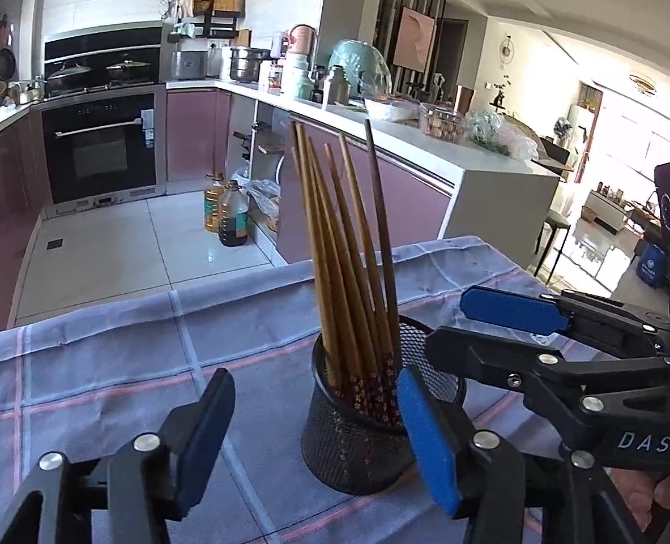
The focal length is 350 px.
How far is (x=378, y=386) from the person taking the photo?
20.2 centimetres

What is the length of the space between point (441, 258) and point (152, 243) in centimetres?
165.8

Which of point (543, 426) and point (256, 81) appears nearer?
point (543, 426)

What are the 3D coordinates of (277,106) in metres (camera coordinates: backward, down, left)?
(-1.315, -0.688, 0.228)

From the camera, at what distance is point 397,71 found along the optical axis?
10.508 feet

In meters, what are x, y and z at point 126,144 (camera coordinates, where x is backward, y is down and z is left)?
(-1.813, -0.827, 1.302)

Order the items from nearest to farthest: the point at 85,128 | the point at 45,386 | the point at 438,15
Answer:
1. the point at 45,386
2. the point at 85,128
3. the point at 438,15

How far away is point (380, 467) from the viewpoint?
0.189 m

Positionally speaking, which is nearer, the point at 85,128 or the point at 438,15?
the point at 85,128

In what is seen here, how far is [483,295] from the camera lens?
174 mm

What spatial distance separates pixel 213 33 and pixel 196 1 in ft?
1.047

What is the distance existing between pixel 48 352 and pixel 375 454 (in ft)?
0.959

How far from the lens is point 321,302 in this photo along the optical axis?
193 mm

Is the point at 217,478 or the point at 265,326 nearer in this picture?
the point at 217,478

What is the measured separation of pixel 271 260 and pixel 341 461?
5.150 feet

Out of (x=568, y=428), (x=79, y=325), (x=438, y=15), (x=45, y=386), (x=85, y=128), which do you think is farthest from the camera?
(x=438, y=15)

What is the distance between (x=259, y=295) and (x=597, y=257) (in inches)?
172.37

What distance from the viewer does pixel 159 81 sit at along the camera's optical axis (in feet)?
5.947

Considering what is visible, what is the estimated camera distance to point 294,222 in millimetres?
1411

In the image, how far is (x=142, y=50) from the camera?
5.832 feet

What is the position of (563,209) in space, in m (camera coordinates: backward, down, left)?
(-3.810, -0.843, -2.998)

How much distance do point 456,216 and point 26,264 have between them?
1948 mm

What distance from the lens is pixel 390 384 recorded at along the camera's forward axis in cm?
20.6
